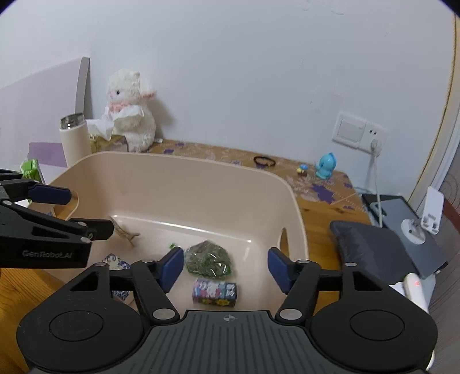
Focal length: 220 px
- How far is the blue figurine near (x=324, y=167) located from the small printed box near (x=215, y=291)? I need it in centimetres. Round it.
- Approx. 43cm.
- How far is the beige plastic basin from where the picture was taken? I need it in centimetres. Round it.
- Approx. 28cm.
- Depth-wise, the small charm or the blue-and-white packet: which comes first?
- The blue-and-white packet.
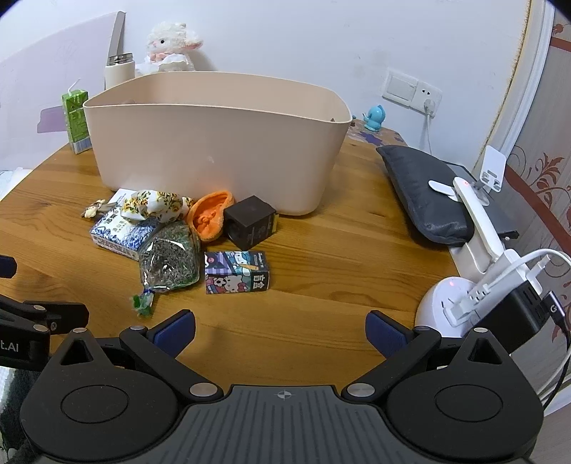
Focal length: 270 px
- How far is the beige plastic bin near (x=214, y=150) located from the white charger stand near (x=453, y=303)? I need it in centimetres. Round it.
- Approx. 26cm.
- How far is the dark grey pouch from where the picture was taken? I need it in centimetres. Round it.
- Approx. 31cm.
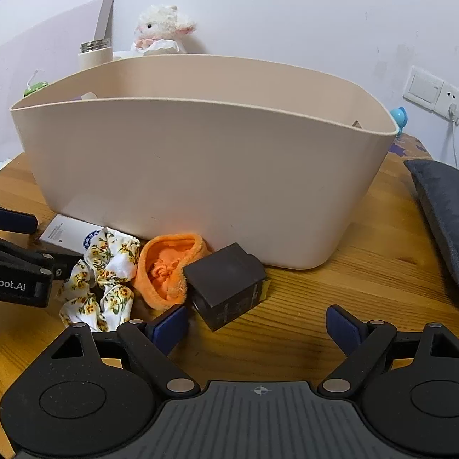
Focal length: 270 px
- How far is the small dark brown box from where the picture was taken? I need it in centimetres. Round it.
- Approx. 15cm.
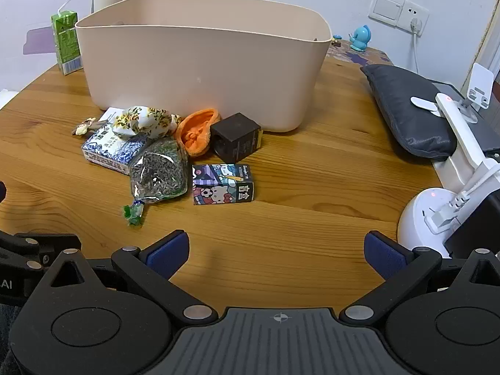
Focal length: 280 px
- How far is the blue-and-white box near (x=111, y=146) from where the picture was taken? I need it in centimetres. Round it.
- Approx. 23cm.
